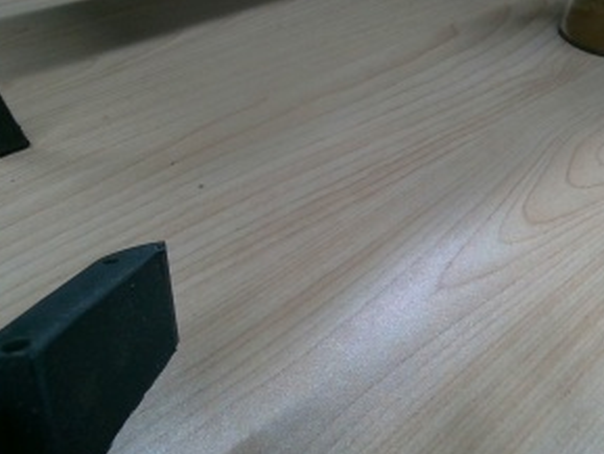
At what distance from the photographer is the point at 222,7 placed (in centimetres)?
26.3

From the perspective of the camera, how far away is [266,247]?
0.14m

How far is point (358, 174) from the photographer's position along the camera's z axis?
0.16 metres

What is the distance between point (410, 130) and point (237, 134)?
0.222 feet

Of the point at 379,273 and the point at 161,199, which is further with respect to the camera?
the point at 161,199

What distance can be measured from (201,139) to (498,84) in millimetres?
129

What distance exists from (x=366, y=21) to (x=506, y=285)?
171mm

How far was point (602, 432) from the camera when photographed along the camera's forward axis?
10.1cm

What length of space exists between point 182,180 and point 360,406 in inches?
3.90

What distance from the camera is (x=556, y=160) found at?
15.9 centimetres

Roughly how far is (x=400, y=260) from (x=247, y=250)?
0.153 ft

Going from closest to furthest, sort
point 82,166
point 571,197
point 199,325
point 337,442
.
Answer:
1. point 337,442
2. point 199,325
3. point 571,197
4. point 82,166

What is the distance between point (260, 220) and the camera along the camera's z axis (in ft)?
0.49

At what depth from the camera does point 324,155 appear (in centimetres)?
16.8

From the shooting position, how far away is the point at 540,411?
10.6 centimetres

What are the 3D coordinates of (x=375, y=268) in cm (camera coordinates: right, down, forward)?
(2.2, 1.2, 13.4)

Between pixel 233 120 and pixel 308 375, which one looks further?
pixel 233 120

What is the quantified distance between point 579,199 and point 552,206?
1.1 centimetres

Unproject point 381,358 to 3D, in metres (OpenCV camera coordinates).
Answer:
(0.021, 0.035, 0.117)

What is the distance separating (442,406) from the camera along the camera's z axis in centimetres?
10.8

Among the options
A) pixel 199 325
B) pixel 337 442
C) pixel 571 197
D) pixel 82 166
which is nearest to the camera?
pixel 337 442

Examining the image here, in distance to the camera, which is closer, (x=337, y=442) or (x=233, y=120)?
(x=337, y=442)

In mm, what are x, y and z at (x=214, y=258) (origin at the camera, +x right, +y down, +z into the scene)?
(-26, 10, 140)
